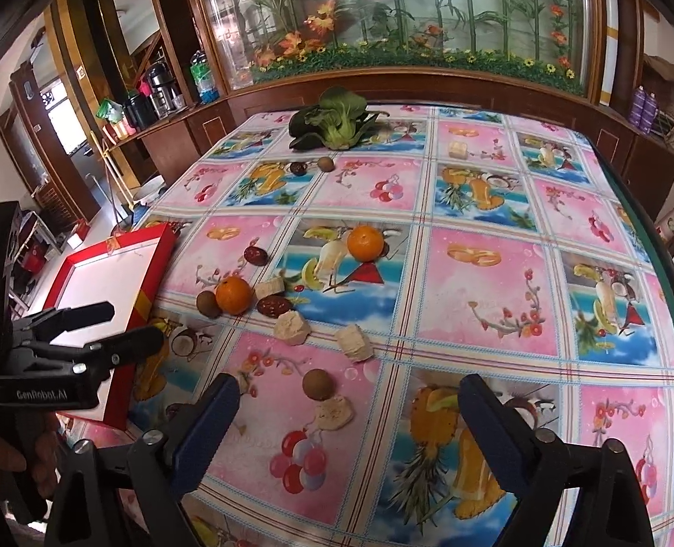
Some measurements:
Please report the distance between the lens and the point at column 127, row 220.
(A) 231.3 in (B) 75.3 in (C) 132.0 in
B
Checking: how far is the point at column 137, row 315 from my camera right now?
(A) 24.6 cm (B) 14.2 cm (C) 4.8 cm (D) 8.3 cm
A
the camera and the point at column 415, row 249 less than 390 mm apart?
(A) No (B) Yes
B
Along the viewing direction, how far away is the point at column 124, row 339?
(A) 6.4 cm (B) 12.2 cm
B
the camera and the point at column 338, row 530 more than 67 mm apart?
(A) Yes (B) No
A
